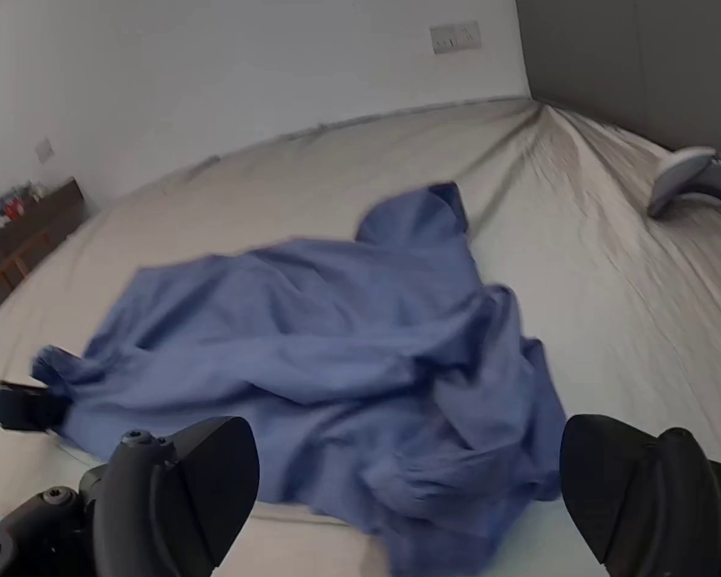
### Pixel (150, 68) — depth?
In this image, the depth of pixel (150, 68) is roughly 1.112 m.

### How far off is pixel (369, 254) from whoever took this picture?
Pixel (369, 254) has a depth from the camera of 0.341 m.

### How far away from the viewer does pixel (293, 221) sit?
The image puts pixel (293, 221) at a depth of 0.541 m.

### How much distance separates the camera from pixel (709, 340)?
The z-distance from the camera to pixel (709, 340) is 0.164 m.

